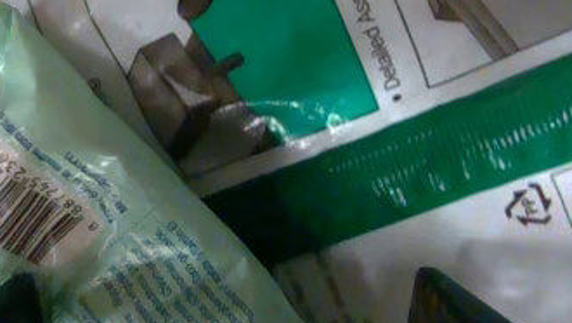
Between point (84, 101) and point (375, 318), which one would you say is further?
point (375, 318)

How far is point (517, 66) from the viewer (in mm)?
100

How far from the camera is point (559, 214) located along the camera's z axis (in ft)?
0.37

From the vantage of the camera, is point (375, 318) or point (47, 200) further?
point (375, 318)

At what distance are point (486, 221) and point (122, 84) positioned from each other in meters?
0.07

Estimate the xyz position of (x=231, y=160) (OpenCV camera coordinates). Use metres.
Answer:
(-0.010, 0.000, 0.104)

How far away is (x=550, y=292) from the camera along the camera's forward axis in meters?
0.12

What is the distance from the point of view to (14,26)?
0.09m

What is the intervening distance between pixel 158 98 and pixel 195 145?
0.01 m

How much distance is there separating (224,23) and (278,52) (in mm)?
10

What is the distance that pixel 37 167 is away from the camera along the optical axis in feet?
0.28

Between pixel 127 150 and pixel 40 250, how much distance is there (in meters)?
0.02

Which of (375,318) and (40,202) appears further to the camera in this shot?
(375,318)

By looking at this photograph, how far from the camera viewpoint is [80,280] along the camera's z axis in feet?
0.30

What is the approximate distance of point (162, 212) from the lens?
9.1 centimetres

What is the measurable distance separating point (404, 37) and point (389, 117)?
0.01 meters

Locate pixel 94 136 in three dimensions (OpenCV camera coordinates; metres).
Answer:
(-0.031, -0.004, 0.088)

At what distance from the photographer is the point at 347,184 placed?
0.354ft

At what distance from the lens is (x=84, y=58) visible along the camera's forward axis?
0.309 feet

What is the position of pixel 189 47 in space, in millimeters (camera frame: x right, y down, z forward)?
(-17, -19, 94)
